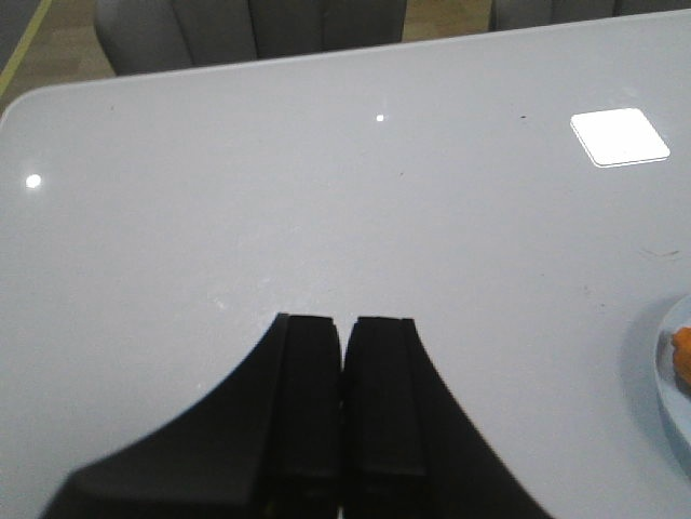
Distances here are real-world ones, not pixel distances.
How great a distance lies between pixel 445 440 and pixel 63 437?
1.354 feet

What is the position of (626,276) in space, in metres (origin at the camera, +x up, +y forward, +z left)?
(-0.035, 0.460, -0.241)

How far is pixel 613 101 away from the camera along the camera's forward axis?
62.1 centimetres

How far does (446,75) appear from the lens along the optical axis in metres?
0.680

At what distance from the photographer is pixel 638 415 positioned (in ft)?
1.249

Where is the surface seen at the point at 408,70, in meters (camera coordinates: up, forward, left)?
(0.214, 0.692, -0.081)

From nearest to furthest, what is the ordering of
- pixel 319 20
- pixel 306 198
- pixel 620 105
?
pixel 306 198 → pixel 620 105 → pixel 319 20

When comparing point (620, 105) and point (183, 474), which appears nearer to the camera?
point (183, 474)

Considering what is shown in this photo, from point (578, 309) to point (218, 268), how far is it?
12.53 inches

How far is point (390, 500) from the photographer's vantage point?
0.071 meters

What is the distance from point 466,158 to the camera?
574 mm

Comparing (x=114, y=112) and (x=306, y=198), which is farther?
(x=114, y=112)

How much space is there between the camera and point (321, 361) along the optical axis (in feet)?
0.323

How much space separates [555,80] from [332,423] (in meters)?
0.667

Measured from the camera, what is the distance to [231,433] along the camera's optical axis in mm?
73

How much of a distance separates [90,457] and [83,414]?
0.036 metres

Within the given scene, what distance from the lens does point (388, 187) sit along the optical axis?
0.554 meters

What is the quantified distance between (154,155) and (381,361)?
1.891ft

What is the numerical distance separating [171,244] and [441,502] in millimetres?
492

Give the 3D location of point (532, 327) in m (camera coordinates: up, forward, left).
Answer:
(-0.074, 0.433, -0.152)

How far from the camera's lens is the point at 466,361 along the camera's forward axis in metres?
0.417

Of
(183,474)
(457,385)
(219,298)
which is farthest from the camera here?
(219,298)

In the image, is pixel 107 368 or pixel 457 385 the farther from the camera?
pixel 107 368
